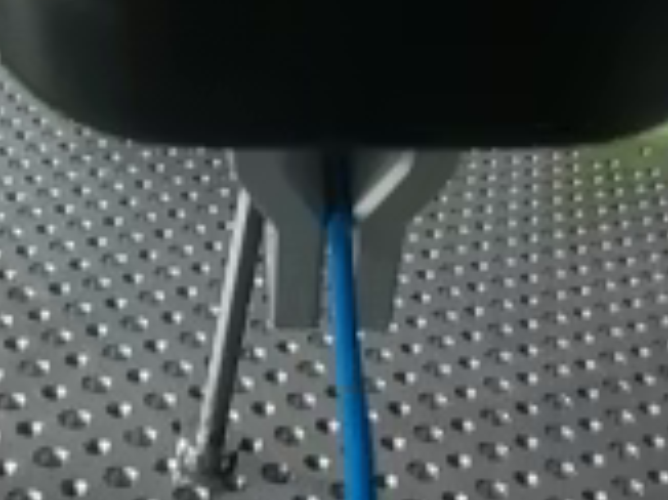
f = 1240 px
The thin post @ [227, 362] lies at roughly 34 cm from the camera.
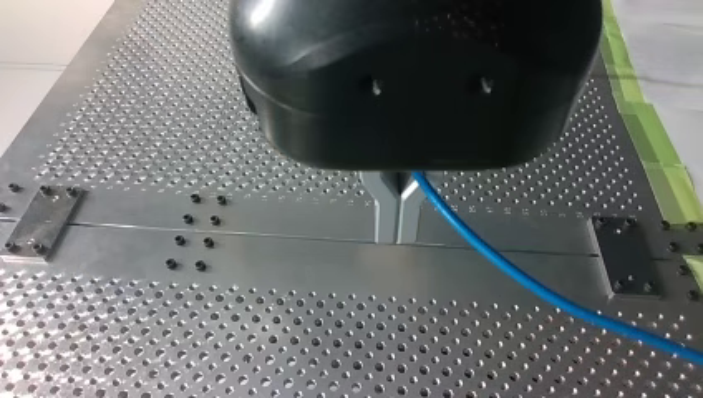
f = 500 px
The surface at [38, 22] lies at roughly 84 cm from the camera.
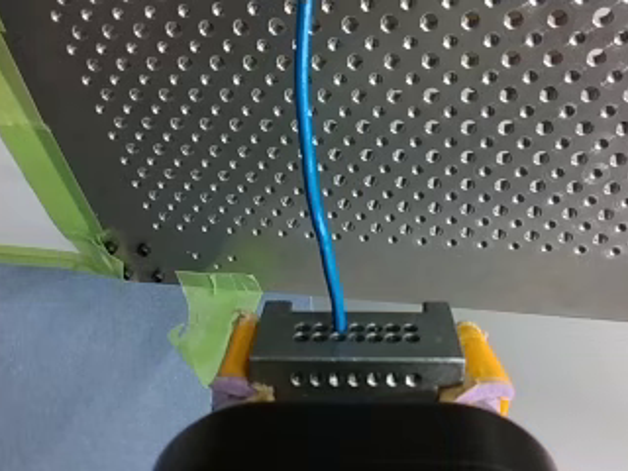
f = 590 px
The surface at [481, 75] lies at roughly 30 cm from the camera.
